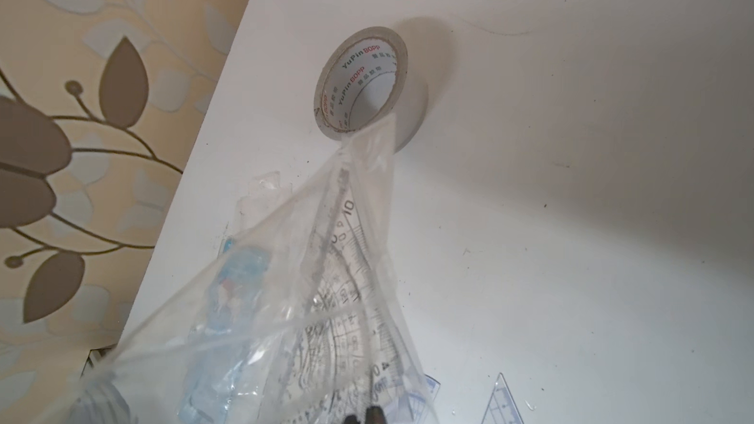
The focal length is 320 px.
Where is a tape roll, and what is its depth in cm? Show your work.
Location: (369, 84)
Opposite edges: (319, 77), (427, 93)
Span in the image = √((427 − 319)² + (93 − 77)²) = 109 px
Real span ≈ 10.1 cm
Depth = focal length × real span / span in the image = 320 × 10.1 / 109 = 29.7 cm
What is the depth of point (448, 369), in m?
0.244
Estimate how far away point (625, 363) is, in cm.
19.1
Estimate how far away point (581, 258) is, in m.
0.211
